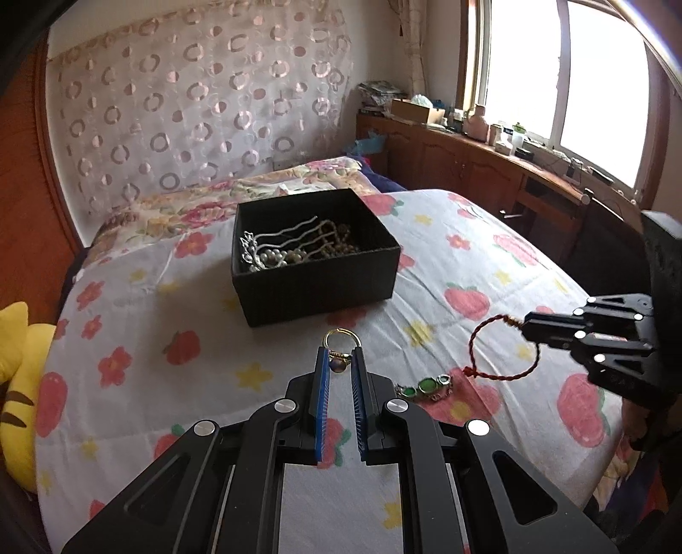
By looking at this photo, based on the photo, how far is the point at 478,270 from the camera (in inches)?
10.73

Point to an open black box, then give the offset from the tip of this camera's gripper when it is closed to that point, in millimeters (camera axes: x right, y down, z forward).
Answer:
(315,272), offset (-17, -47, 54)

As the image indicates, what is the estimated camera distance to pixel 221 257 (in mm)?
276

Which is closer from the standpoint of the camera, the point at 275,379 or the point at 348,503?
the point at 348,503

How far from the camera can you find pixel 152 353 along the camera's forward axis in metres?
0.178

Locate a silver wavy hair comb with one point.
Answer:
(281,243)

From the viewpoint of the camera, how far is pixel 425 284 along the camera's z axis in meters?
0.252

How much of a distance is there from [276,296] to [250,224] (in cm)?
11.7

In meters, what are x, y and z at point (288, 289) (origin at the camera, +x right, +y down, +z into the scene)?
(-0.037, 0.000, 0.188)

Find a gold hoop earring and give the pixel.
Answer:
(341, 341)

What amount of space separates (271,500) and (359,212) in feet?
0.832

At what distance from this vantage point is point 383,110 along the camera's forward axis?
5.494 ft

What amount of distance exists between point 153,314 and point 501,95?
217.9 cm

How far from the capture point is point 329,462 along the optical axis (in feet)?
0.436

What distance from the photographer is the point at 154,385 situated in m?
0.157

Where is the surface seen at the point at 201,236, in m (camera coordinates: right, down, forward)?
(-0.184, -0.071, 0.309)

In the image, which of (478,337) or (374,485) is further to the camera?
(478,337)

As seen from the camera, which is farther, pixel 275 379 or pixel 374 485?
pixel 275 379

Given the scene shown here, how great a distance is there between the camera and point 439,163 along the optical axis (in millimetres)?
1395

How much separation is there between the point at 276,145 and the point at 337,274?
1996 millimetres

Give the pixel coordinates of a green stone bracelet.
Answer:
[426, 385]
